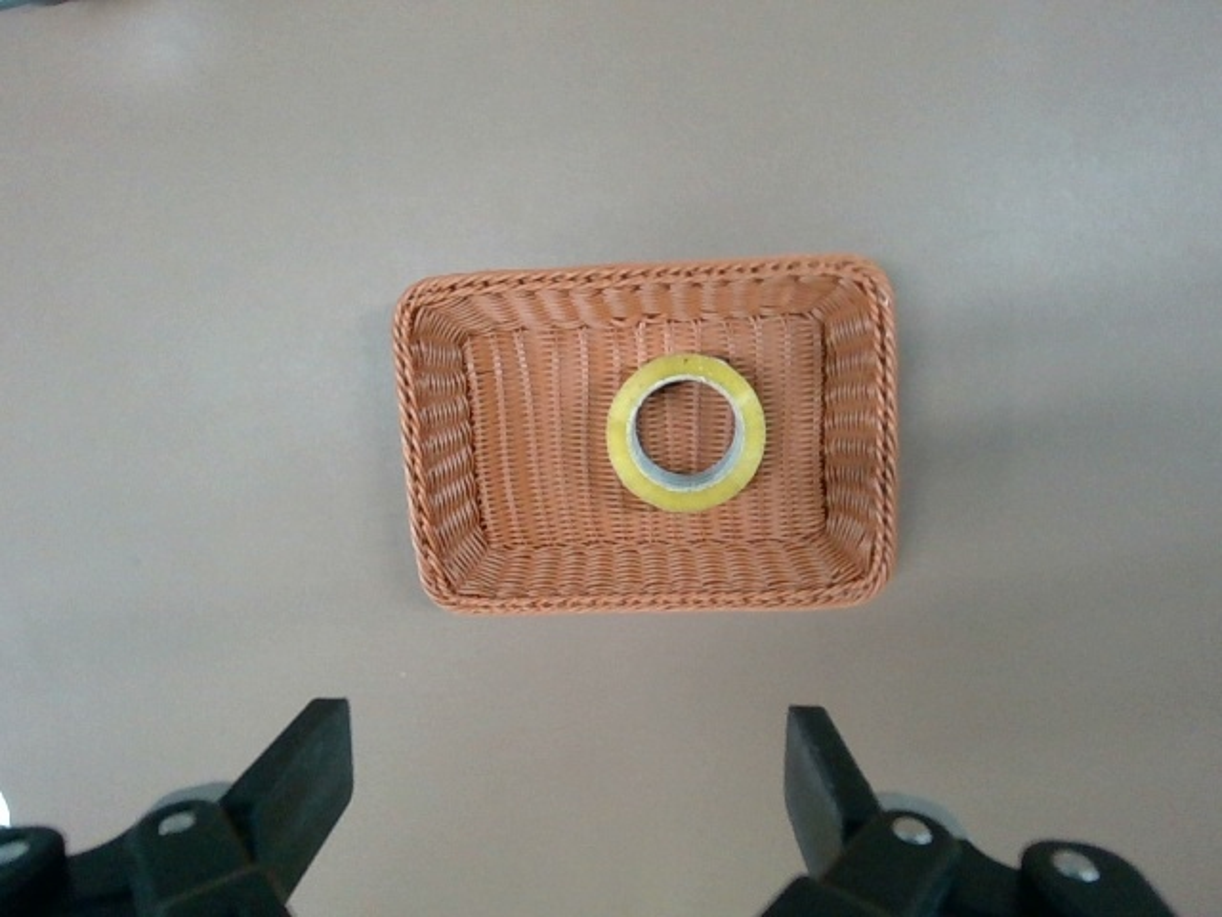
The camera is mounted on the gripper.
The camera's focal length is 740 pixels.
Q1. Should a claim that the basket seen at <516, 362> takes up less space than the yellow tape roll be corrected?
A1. yes

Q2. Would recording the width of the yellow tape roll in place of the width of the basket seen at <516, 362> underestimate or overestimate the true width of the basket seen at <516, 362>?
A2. underestimate

